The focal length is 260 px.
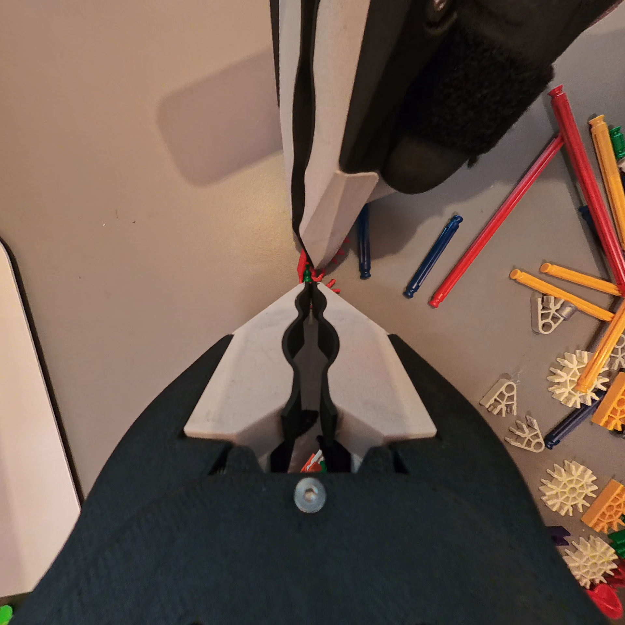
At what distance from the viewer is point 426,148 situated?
0.077 meters

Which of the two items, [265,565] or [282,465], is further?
[282,465]

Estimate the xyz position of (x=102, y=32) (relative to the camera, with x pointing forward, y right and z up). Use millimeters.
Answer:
(135, -108, 144)

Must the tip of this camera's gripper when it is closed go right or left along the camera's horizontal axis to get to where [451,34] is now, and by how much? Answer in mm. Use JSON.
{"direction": "right", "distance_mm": 31}

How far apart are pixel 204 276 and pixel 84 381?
0.311ft

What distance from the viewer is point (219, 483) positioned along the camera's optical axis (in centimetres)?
5.1

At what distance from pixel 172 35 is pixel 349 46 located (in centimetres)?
13.9

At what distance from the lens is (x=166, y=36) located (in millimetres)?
137

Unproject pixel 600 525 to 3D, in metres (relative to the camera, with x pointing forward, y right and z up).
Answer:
(0.185, 0.203, -0.150)

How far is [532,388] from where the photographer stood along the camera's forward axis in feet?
0.578

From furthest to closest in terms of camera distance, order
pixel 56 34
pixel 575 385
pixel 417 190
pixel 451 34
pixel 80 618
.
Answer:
pixel 575 385
pixel 56 34
pixel 417 190
pixel 451 34
pixel 80 618

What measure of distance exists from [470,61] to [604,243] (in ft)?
0.565

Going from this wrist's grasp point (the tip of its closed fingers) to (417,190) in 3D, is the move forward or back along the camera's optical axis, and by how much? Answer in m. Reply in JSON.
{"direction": "back", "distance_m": 0.064}

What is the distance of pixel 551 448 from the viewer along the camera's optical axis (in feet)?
0.580

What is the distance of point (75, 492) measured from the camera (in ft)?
0.520

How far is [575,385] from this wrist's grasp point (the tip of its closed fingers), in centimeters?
18.4

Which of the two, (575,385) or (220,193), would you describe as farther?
(575,385)

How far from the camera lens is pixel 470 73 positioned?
6.3cm

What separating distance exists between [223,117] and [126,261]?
96 millimetres

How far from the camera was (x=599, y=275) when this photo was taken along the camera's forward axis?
0.557ft

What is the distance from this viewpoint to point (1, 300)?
0.143 metres

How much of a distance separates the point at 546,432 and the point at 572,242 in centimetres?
12.8

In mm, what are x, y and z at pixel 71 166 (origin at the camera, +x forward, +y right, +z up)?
(141, -129, 78)

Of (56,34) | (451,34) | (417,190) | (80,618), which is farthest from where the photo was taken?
(56,34)

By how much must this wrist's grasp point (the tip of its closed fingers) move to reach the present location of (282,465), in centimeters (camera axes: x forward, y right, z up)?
(1.8, -2.0, -11.5)

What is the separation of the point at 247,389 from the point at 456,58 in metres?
0.098
